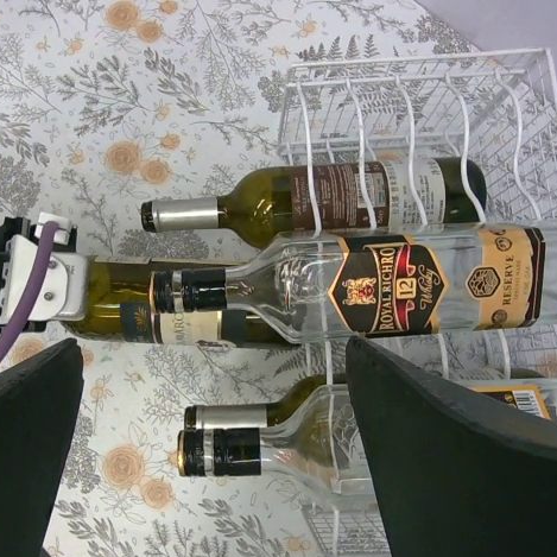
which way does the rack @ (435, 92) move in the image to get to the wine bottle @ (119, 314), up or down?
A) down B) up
A
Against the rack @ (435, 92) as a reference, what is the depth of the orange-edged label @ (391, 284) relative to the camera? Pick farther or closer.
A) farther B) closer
B
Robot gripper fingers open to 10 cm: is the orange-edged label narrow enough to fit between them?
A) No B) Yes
B
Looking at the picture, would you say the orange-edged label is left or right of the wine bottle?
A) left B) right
B
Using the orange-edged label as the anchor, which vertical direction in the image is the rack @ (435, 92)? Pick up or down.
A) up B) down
A
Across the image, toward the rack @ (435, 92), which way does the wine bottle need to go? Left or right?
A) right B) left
A
